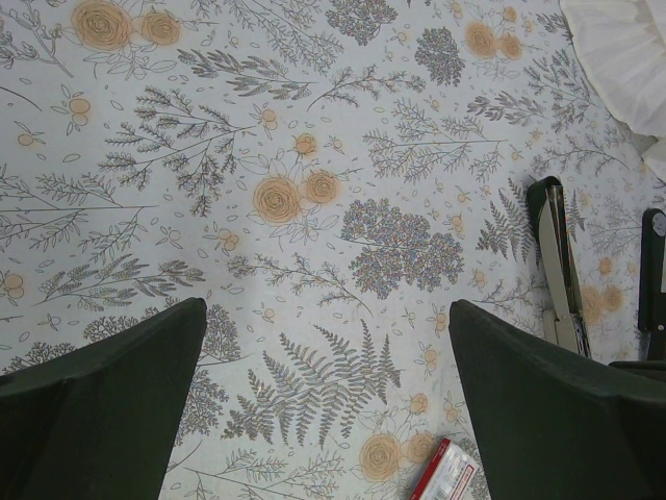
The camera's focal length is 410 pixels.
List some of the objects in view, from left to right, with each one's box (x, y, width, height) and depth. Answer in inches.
red and white box: [410, 439, 69, 61]; 13.8 in
black stapler: [527, 176, 64, 181]; 16.1 in
white cloth: [561, 0, 105, 136]; 18.9 in

